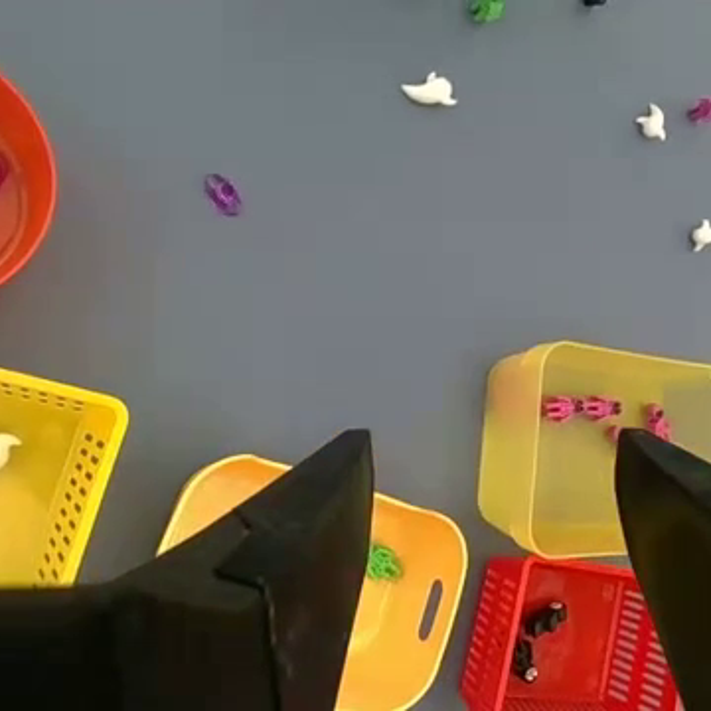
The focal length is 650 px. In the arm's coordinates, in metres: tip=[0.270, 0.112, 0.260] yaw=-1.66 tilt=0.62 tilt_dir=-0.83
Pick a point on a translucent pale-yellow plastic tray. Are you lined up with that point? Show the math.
Translucent pale-yellow plastic tray: pixel (528, 473)
Going straight down, the gripper lands at: (245, 422)
Gap right in the image ≈ 0.151 m
Gap up in the image ≈ -0.029 m
Image right, in the arm's axes = (cos(yaw), sin(yaw)) = (cos(-1.66), sin(-1.66)) = (-0.089, -0.996)
Image up, in the arm's axes = (-sin(yaw), cos(yaw)) = (0.996, -0.089)
Move = gap right × image right + gap up × image up = 0.151 × (-0.089, -0.996) + (-0.029) × (0.996, -0.089) = (-0.042, -0.148) m
Target = tip + move = (0.270, 0.112) + (-0.042, -0.148) = (0.228, -0.036) m
Distance to move = √((-0.042)² + (-0.148)²) = 0.154 m
Lined up (within 0.02 m)? 0.154 ≥ 0.02, so no
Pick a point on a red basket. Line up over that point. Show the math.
Red basket: pixel (603, 668)
Going straight down, the gripper lands at: (245, 422)
Gap right in the image ≈ 0.257 m
Gap up in the image ≈ -0.178 m
Image right, in the arm's axes = (cos(yaw), sin(yaw)) = (cos(-1.66), sin(-1.66)) = (-0.089, -0.996)
Image up, in the arm's axes = (-sin(yaw), cos(yaw)) = (0.996, -0.089)
Move = gap right × image right + gap up × image up = 0.257 × (-0.089, -0.996) + (-0.178) × (0.996, -0.089) = (-0.200, -0.240) m
Target = tip + move = (0.270, 0.112) + (-0.200, -0.240) = (0.070, -0.128) m
Distance to move = √((-0.200)² + (-0.240)²) = 0.312 m
Lined up before the move (within 0.02 m)? 0.312 ≥ 0.02, so no
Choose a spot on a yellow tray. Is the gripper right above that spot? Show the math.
Yellow tray: pixel (395, 648)
Going straight down, the gripper lands at: (245, 422)
Gap right in the image ≈ 0.081 m
Gap up in the image ≈ -0.125 m
Image right, in the arm's axes = (cos(yaw), sin(yaw)) = (cos(-1.66), sin(-1.66)) = (-0.089, -0.996)
Image up, in the arm's axes = (-sin(yaw), cos(yaw)) = (0.996, -0.089)
Move = gap right × image right + gap up × image up = 0.081 × (-0.089, -0.996) + (-0.125) × (0.996, -0.089) = (-0.132, -0.070) m
Target = tip + move = (0.270, 0.112) + (-0.132, -0.070) = (0.138, 0.042) m
Distance to move = √((-0.132)² + (-0.070)²) = 0.149 m
Lined up (within 0.02 m)? 0.149 ≥ 0.02, so no
